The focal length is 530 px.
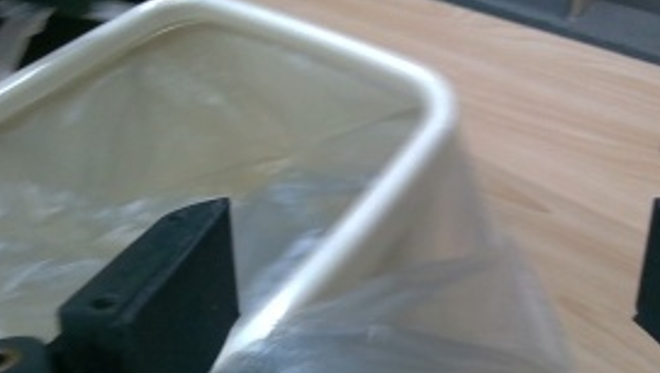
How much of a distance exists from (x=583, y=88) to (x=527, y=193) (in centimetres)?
12.2

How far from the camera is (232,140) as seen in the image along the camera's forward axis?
0.280 meters

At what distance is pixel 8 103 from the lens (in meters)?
0.235

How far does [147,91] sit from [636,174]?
29.7 centimetres

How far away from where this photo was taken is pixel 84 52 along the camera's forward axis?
24.5cm

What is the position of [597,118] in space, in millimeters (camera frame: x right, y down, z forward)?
(197, -50, 368)

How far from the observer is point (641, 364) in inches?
9.68

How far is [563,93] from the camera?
1.291ft

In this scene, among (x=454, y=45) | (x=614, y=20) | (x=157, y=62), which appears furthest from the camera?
(x=614, y=20)

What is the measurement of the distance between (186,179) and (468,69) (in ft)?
0.849

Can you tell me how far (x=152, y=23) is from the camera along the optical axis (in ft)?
0.828

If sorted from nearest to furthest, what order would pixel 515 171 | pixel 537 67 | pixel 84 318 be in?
pixel 84 318 < pixel 515 171 < pixel 537 67

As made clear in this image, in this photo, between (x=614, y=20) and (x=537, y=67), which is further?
(x=614, y=20)

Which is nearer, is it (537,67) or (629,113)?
(629,113)

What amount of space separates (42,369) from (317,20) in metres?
0.500

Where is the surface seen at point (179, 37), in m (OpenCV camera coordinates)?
(-0.069, -0.069, 0.257)

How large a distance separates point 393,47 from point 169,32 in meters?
0.260

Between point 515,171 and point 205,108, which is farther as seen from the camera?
point 515,171

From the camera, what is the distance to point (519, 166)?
1.148ft

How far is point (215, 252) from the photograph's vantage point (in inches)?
3.59

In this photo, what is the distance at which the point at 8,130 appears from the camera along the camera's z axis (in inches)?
9.44

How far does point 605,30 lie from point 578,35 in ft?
0.250

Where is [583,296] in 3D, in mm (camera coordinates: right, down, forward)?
(140, 61, 277)
